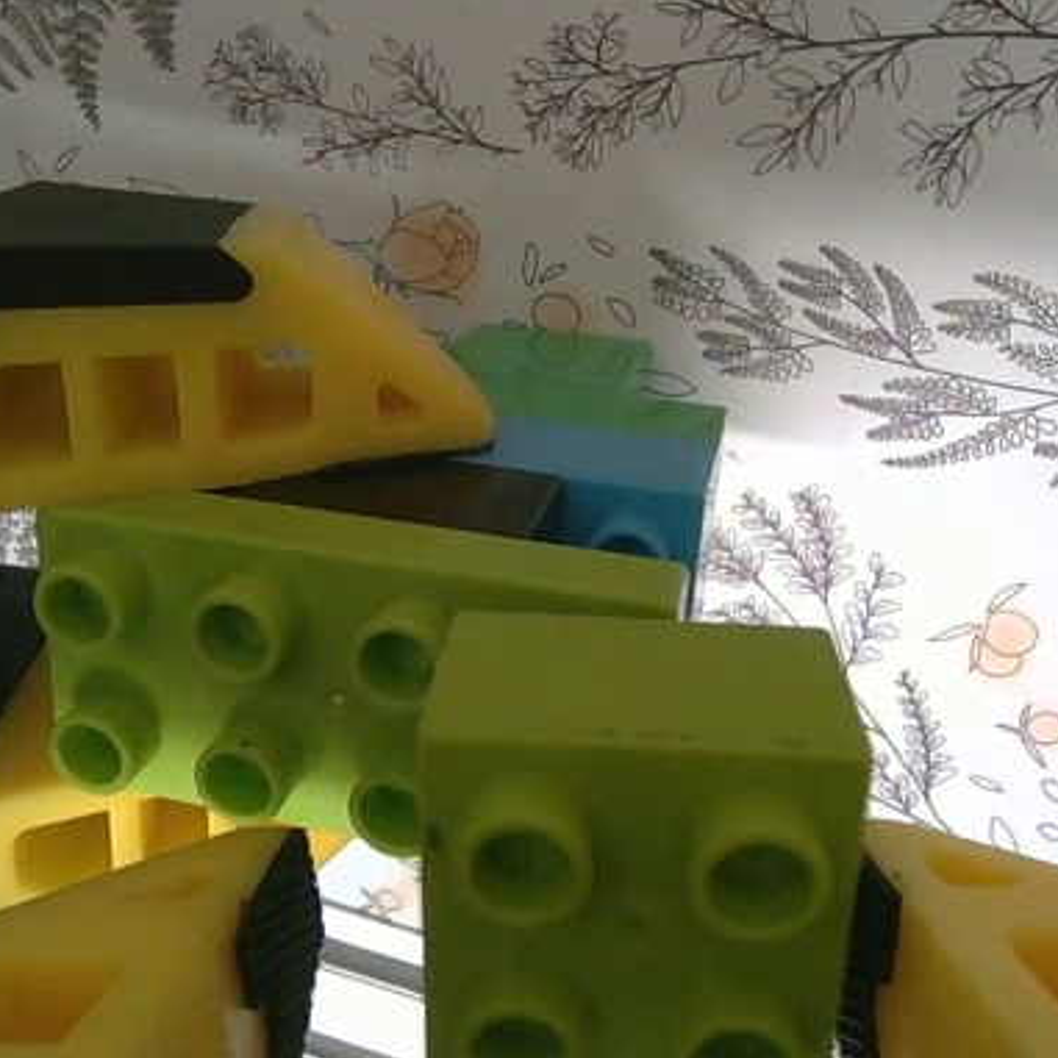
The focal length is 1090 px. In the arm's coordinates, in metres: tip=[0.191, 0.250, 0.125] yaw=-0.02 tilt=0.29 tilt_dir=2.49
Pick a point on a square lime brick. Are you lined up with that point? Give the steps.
Square lime brick: at (645, 903)
Spot straight below the gripper: (568, 873)
Gap right in the image ≈ 0.008 m
Gap up in the image ≈ 0.007 m, ignoring height (the point only appears below the landing spot because of the viewpoint)
Image right, in the arm's axes = (cos(yaw), sin(yaw)) = (cos(-0.02), sin(-0.02)) = (1.000, -0.020)
Image up, in the arm's axes = (-sin(yaw), cos(yaw)) = (0.020, 1.000)
Move = gap right × image right + gap up × image up = 0.008 × (1.000, -0.020) + 0.007 × (0.020, 1.000) = (0.008, 0.007) m
New position = tip + move = (0.191, 0.250) + (0.008, 0.007) = (0.199, 0.257) m
Length of the move = √(0.008² + 0.007²) = 0.011 m
Lined up (within 0.02 m)? 0.011 < 0.02, so yes
